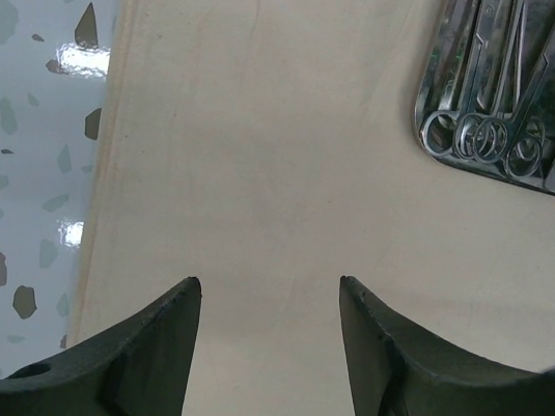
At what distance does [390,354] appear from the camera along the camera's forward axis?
79mm

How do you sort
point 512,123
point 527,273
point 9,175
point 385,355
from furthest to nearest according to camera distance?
point 527,273, point 512,123, point 9,175, point 385,355

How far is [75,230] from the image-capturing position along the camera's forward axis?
0.23 metres

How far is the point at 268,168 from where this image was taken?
238 mm

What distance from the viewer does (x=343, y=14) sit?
225mm

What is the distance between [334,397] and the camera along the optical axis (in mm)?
284

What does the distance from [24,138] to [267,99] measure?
0.13 m

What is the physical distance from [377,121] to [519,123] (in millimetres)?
98

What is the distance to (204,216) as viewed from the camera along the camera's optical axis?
0.24 m

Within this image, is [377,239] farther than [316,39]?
Yes

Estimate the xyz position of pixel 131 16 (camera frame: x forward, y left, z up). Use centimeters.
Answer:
(20.9, 7.5, 9.8)

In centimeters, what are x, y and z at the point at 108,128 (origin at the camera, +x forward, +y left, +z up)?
(22.0, 9.1, 4.3)

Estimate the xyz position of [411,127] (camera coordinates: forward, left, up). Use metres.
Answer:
(0.246, -0.082, 0.050)

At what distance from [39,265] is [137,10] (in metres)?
0.15

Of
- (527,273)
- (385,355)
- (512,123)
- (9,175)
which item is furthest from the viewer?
(527,273)

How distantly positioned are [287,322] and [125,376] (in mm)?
194

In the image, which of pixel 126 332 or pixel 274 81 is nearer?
pixel 126 332

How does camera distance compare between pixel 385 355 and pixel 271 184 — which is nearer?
pixel 385 355

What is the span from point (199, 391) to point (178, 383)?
166mm

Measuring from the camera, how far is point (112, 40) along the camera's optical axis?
0.21 metres

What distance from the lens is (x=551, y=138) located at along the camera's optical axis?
262mm

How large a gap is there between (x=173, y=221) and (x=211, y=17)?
0.372 ft

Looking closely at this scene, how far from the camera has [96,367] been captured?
0.237ft
